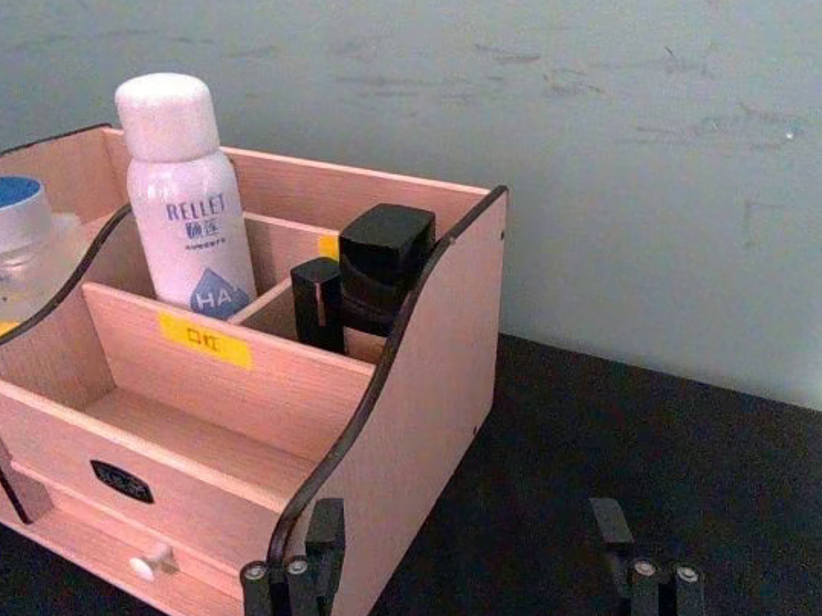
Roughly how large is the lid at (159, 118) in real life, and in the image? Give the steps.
Actual size ≈ 3.4 cm
Edges: (122, 126), (213, 109)
Size in pixels = √((213 - 122)² + (126 - 109)²) = 93 px
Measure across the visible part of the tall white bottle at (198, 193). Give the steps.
Actual size ≈ 4.1 cm
Edges: (134, 208), (235, 185)
Size in pixels = √((235 - 134)² + (208 - 185)²) = 104 px
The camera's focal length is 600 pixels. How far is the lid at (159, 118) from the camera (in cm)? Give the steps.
Distance = focal length × actual size / size in pixels = 600 × 3.4 / 93 = 21.9 cm
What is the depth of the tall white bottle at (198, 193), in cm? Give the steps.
Distance = focal length × actual size / size in pixels = 600 × 4.1 / 104 = 23.7 cm
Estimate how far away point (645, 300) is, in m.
0.387
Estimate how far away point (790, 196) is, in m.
0.323
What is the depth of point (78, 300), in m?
0.276
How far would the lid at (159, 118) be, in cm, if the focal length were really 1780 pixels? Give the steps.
Distance = focal length × actual size / size in pixels = 1780 × 3.4 / 93 = 65.1 cm
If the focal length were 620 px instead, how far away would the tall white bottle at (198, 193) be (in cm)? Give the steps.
Distance = focal length × actual size / size in pixels = 620 × 4.1 / 104 = 24.4 cm
